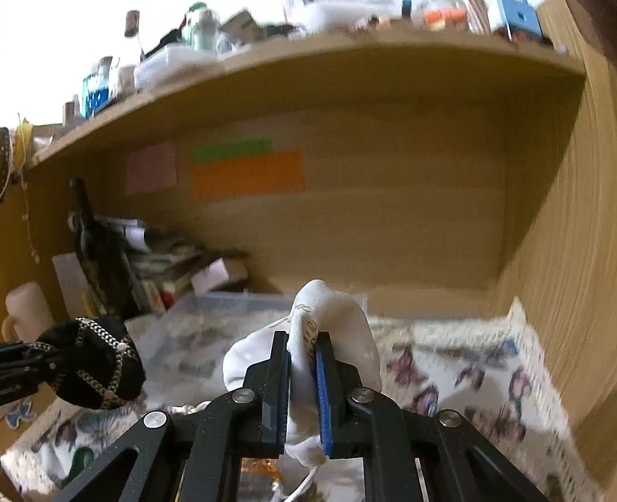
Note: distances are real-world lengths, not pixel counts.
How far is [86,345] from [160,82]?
24.1 cm

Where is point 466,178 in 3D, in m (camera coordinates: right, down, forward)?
(0.233, -0.110, 0.361)

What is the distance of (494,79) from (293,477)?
0.42 metres

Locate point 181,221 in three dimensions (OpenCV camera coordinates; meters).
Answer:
(-0.240, -0.060, 0.496)

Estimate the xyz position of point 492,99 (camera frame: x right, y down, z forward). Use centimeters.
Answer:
(25.3, -21.3, 28.7)

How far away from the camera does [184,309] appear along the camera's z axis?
14.65 inches

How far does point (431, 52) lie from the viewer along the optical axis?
6.55 inches

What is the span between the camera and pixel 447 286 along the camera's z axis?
41.9 centimetres

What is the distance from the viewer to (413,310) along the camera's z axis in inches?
17.60

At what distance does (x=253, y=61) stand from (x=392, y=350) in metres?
0.35

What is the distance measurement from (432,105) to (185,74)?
320 millimetres

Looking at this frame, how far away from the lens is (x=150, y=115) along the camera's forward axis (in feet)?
0.86

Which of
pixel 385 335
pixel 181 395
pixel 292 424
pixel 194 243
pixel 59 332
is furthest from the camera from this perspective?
pixel 194 243

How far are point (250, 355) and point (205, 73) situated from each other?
8.62 inches

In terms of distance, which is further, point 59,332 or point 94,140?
point 94,140

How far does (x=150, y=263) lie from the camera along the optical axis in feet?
1.31

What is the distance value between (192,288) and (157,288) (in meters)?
0.06

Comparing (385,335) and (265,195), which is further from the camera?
(265,195)

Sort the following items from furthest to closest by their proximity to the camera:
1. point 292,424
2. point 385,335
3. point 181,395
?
point 385,335 > point 181,395 > point 292,424

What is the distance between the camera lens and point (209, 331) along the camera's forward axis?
405 mm

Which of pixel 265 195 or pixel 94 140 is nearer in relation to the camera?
pixel 94 140

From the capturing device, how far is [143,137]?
14.92 inches

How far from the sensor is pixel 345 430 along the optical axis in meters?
0.06
